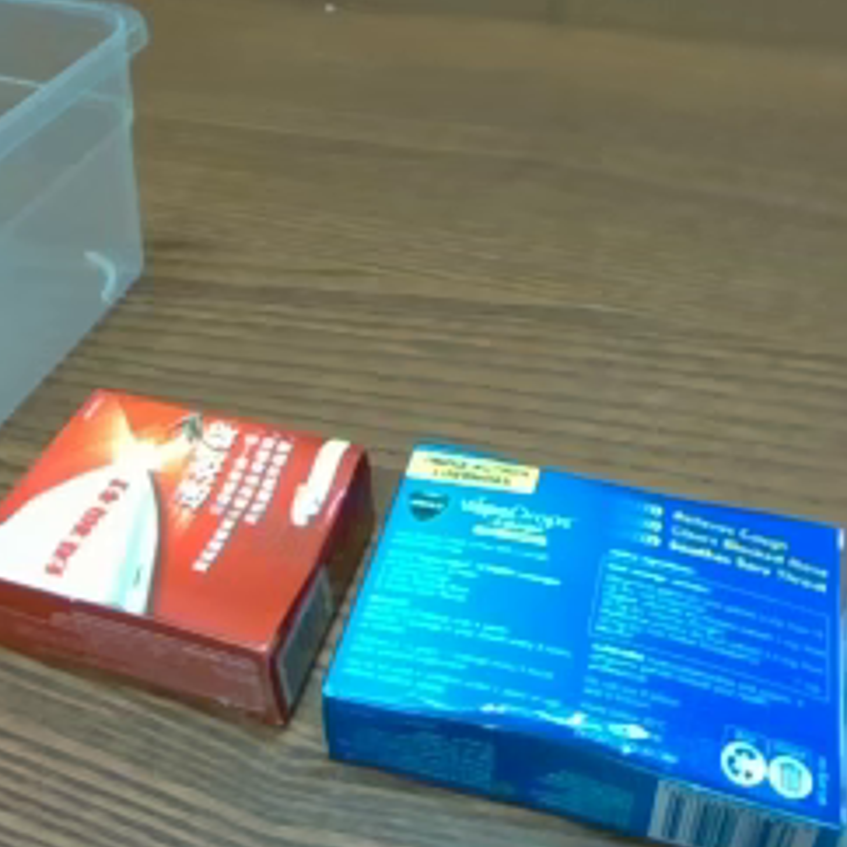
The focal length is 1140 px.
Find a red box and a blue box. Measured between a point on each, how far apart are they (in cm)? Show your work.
Red box: at (155, 568), depth ≈ 27.9 cm
Blue box: at (593, 652), depth ≈ 25.5 cm
Gap across the image ≈ 10.4 cm
Depth gap = 27.9 - 25.5 = 2.4 cm
Distance = √(gap across the image² + depth gap²) = √(10.4² + 2.4²) = 10.7 cm
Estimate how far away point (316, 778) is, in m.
0.265
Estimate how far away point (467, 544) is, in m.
0.283
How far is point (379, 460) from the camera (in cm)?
35.1
